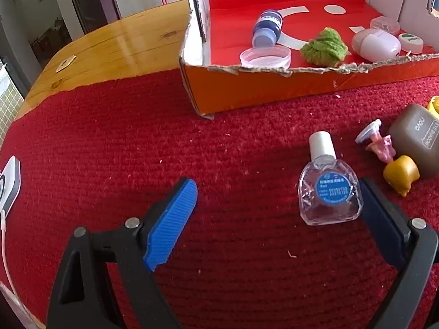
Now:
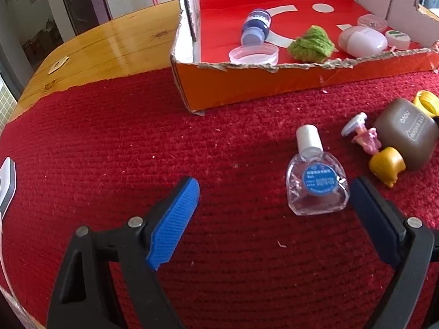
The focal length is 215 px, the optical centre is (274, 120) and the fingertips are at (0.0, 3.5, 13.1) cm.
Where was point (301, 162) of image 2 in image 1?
[314, 169]
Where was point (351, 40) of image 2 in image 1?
[364, 43]
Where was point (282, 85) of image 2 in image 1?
[295, 89]
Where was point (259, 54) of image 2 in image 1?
[270, 56]
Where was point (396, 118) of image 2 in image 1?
[411, 125]
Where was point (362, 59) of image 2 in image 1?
[378, 63]
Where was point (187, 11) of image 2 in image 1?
[197, 11]
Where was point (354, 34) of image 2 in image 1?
[367, 37]
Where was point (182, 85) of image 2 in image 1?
[191, 88]
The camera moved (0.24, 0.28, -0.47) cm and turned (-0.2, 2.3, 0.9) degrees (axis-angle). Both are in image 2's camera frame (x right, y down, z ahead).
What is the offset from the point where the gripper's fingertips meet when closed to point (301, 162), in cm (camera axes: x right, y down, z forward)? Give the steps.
Match in image 1: (314, 169)
Lens distortion: small
Corrected for the turn = (314, 169) rotated by (0.2, -2.3, -0.9) degrees = (306, 167)
Disparity in x = 306 - 301 = 5 px, too small to triangulate
Depth ≈ 11.7 cm
Right of the camera = (x - centre x) · depth / focal length = (301 - 274) · 11.7 / 215 = 1.5 cm
Down from the camera = (y - centre y) · depth / focal length = (162 - 120) · 11.7 / 215 = 2.3 cm
Offset = (right, down, depth) - fingertips = (1.5, 2.3, 11.7) - (0.0, 3.5, 13.1) = (1.5, -1.2, -1.4) cm
Is that point where the fingertips would close? maybe
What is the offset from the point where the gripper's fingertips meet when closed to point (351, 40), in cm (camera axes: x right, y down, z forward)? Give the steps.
Match in image 1: (364, 43)
Lens distortion: too large to triangulate
Depth ≈ 18.4 cm
Right of the camera ≈ 7.3 cm
Down from the camera ≈ -7.6 cm
Offset = (right, down, depth) - fingertips = (7.3, -7.6, 18.4) - (0.0, 3.5, 13.1) = (7.3, -11.1, 5.3) cm
Is that point where the fingertips would close? no
